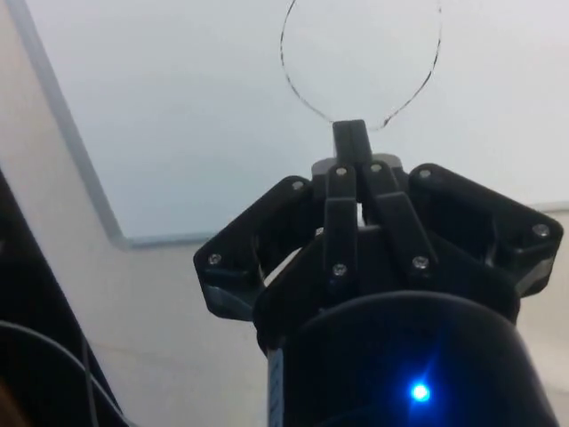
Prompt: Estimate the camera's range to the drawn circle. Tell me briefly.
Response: The drawn circle lies at roughly 47.4 cm from the camera.

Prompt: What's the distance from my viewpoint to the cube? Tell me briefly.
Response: The camera can't see the cube from here.

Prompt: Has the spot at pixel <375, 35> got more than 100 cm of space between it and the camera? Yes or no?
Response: no

